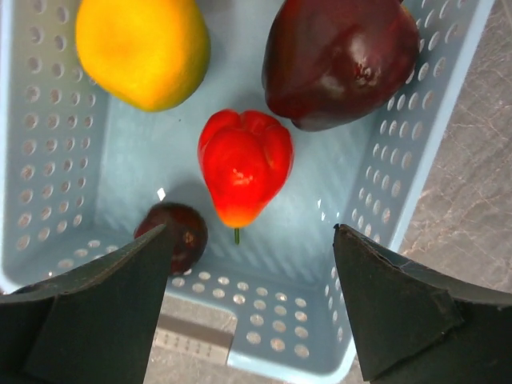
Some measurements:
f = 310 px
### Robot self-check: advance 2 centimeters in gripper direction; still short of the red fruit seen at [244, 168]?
yes

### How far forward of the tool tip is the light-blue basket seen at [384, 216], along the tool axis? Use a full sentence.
The approach depth from the fingertips to the light-blue basket seen at [384, 216] is about 1.2 centimeters.

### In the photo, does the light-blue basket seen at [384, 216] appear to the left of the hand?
no

